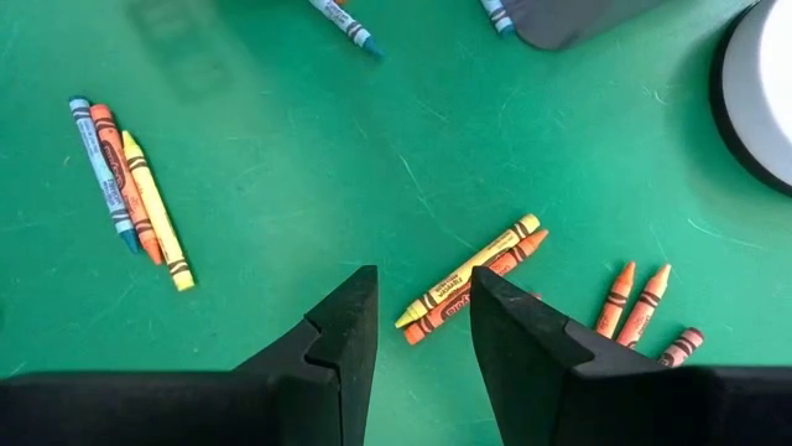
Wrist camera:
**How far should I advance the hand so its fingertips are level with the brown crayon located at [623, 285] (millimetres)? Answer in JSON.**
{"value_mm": 88}

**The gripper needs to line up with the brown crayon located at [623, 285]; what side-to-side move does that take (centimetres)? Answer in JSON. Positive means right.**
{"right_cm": 10.9}

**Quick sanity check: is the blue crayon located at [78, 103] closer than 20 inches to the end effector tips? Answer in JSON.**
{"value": true}

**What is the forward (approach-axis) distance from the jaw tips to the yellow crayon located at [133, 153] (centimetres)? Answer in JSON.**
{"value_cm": 11.6}

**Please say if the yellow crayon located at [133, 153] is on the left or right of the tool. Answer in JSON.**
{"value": "left"}

